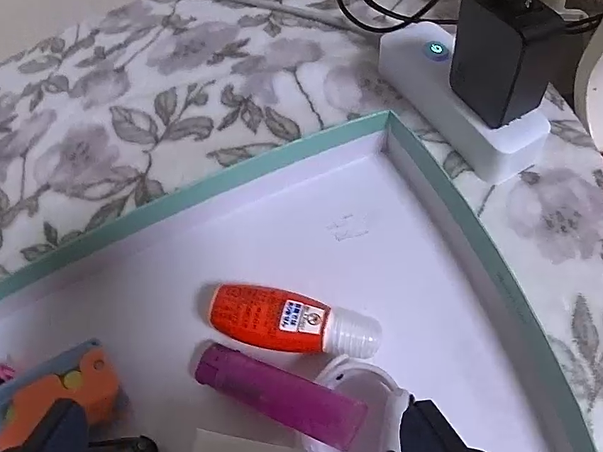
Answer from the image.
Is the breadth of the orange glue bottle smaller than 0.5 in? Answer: No
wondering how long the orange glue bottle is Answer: About 3.0 in
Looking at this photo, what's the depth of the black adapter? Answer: About 5.9 in
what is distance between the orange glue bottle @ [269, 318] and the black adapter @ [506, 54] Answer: About 6.4 in
